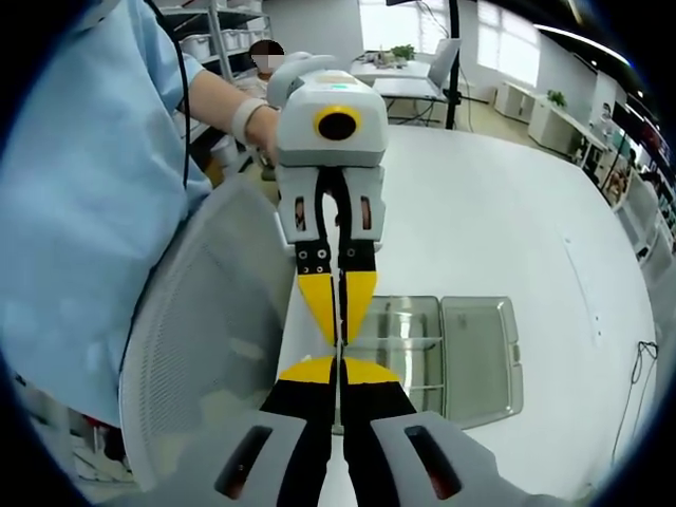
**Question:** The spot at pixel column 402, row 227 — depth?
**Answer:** 37.0 centimeters

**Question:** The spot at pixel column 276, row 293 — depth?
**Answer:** 34.1 centimeters

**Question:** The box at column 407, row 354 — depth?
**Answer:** 25.1 centimeters

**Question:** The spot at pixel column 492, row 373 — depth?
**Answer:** 19.6 centimeters

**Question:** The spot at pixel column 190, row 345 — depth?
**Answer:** 21.3 centimeters

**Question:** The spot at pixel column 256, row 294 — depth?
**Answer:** 31.5 centimeters

